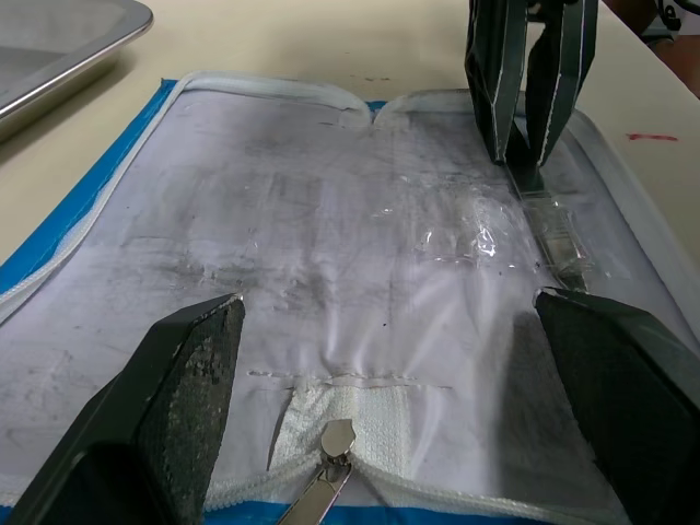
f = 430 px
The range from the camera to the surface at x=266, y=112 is 0.184 meters.
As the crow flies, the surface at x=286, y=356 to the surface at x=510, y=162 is 0.101 meters.
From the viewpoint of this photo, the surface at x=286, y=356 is 0.102 meters away.
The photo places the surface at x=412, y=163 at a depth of 0.156 meters.
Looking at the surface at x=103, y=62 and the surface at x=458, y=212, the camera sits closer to the surface at x=458, y=212.
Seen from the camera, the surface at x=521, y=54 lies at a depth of 0.135 meters.
